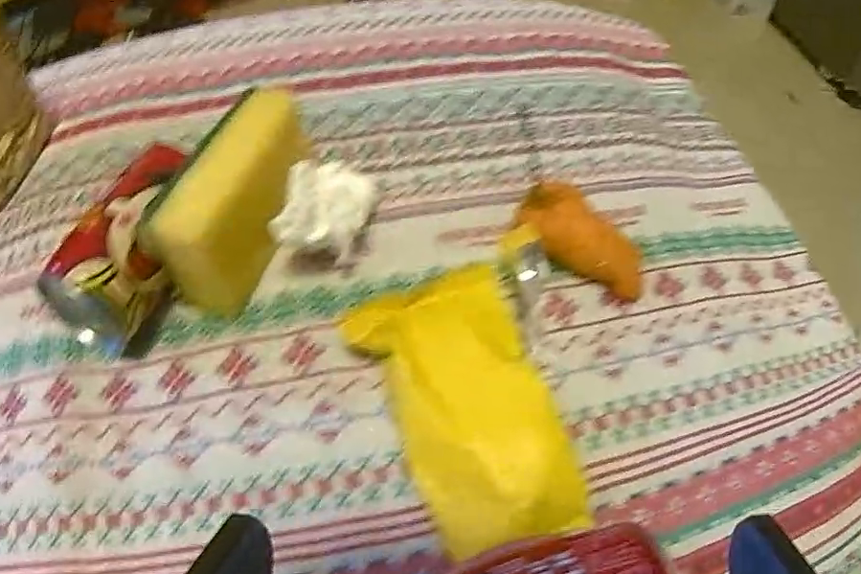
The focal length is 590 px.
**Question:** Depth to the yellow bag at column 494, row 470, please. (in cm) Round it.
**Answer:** The yellow bag at column 494, row 470 sits about 20 cm away.

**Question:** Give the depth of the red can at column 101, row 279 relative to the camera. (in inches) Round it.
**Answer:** I'd estimate 7 in.

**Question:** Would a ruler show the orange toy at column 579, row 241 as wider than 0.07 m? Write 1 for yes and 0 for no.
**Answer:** 0

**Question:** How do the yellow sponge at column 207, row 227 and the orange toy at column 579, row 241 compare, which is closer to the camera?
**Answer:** Looks like the yellow sponge.

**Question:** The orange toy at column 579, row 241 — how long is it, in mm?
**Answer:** Best guess, 69 mm.

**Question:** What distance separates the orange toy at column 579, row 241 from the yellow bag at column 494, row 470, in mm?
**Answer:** Best guess: 111 mm.

